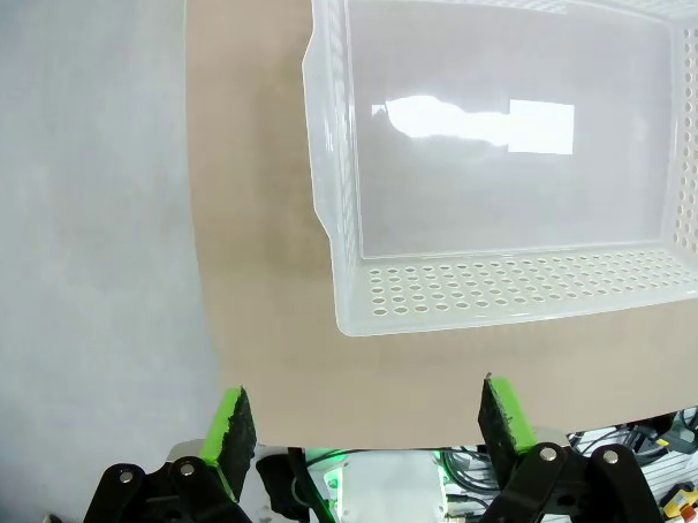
- viewer distance to pixel 30,396: 1.418 m
- est. distance pixel 149,374 to pixel 227,417: 1.463 m
- range delta pixel 136,187 minus pixel 309,446: 0.747 m
- farther one between pixel 206,502 and pixel 227,417: pixel 227,417
- pixel 149,374 depth estimate: 1.355 m
- 3D dist pixel 206,502 to pixel 309,446: 0.306 m
- d(pixel 136,187, pixel 30,396): 1.202 m
- camera depth of pixel 45,217: 1.125 m
